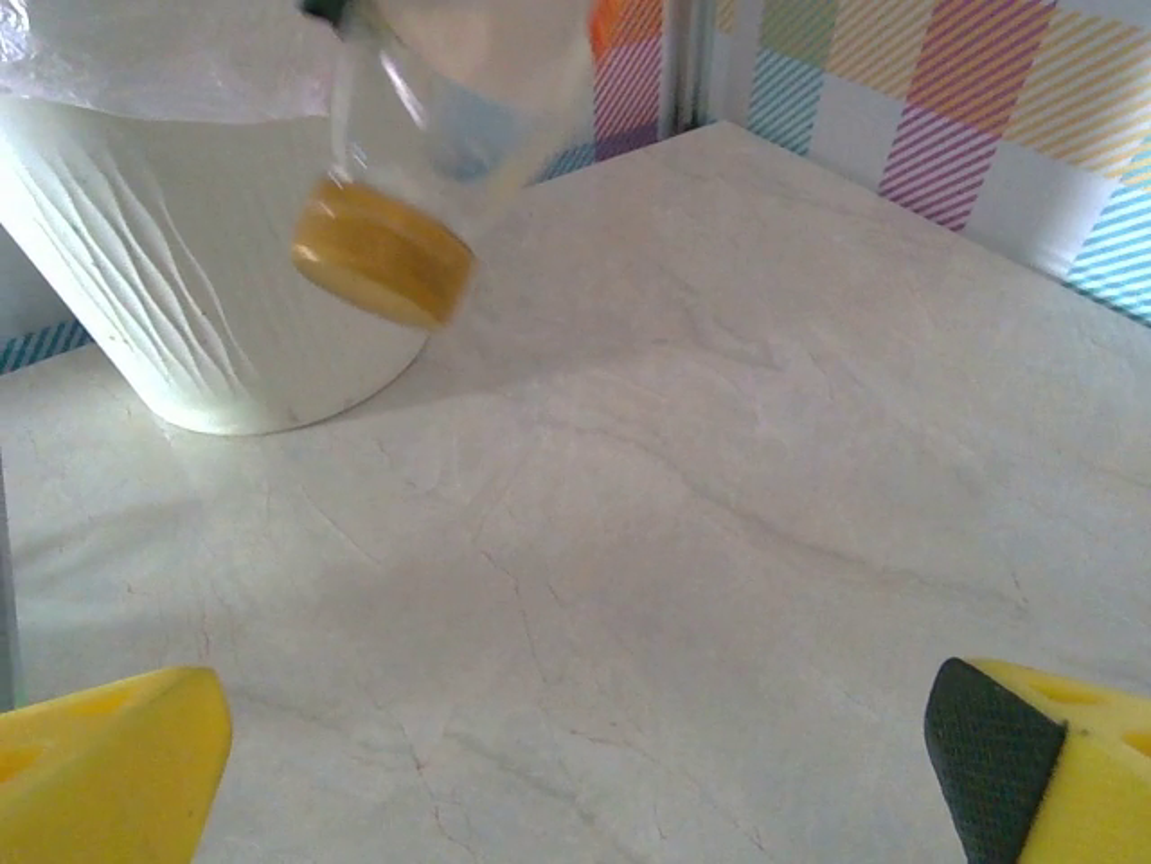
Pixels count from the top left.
**Give the true size of the brown cap along its longest axis. I need it in centimetres. Return JSON.**
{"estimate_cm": 3.9}

**6 centimeters wide hole, the brown cap pass or not
Return JSON.**
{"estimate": true}

**So how far away from us is the brown cap in this picture? I need it in centimetres. Return JSON.**
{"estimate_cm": 15.5}

